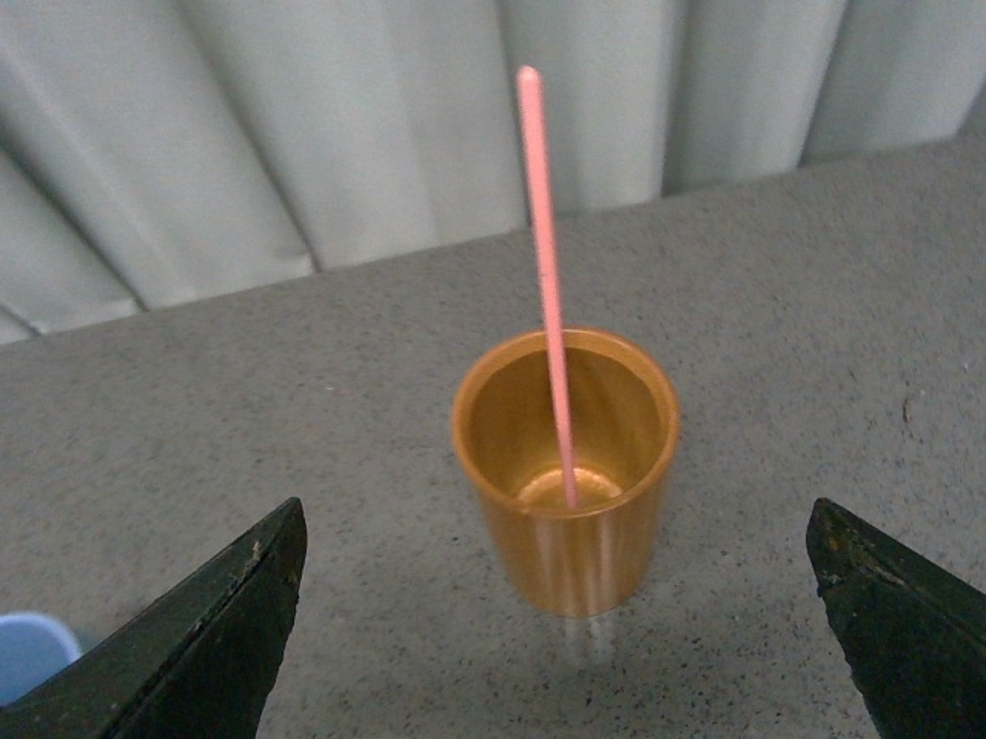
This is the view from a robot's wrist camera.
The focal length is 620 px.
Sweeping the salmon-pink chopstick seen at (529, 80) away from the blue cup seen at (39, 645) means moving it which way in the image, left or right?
right
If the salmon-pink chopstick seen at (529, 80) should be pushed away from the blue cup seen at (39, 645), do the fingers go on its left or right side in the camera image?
left
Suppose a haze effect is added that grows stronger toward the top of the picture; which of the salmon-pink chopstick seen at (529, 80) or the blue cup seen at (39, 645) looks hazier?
the salmon-pink chopstick
